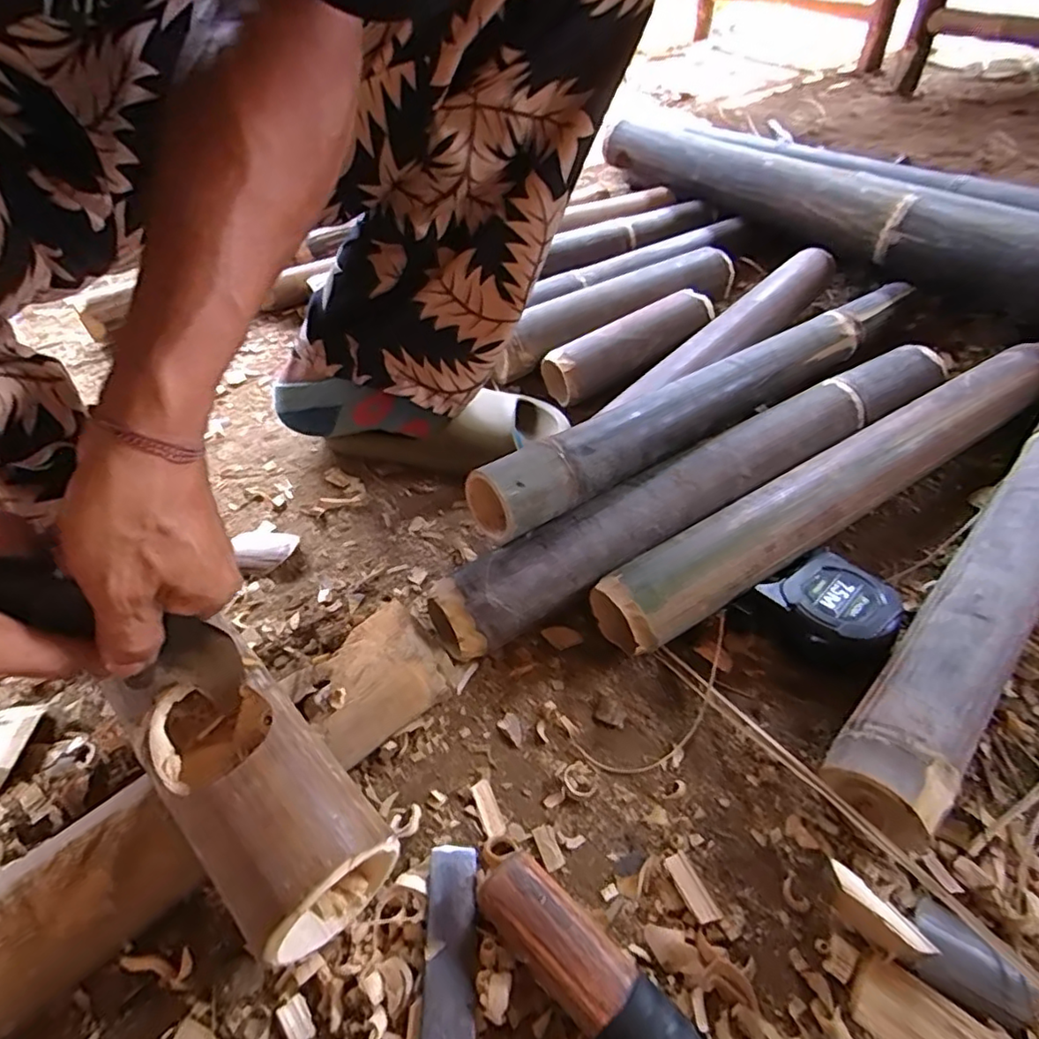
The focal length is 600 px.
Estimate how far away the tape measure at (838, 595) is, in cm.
43.1
